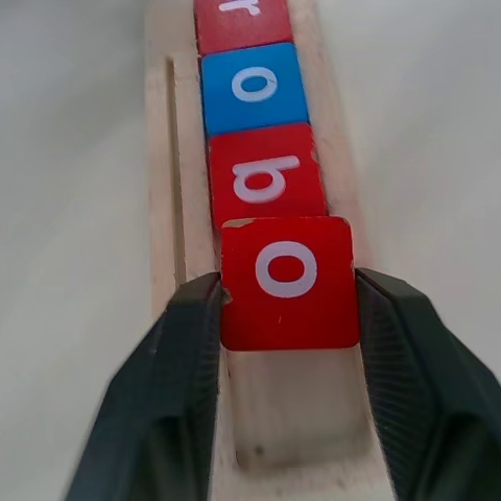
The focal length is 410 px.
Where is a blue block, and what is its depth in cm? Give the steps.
Position in the image: (251, 86)
Edges: (203, 96), (300, 80)
Apparent span = sqrt((300 - 203)^2 + (96 - 80)^2) = 98 px
Physical span ≈ 3.1 cm
Distance = focal length * physical span / apparent span = 410 * 3.1 / 98 = 13.0 cm
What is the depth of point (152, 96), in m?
0.142
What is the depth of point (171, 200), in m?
0.129
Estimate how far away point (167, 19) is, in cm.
15.0
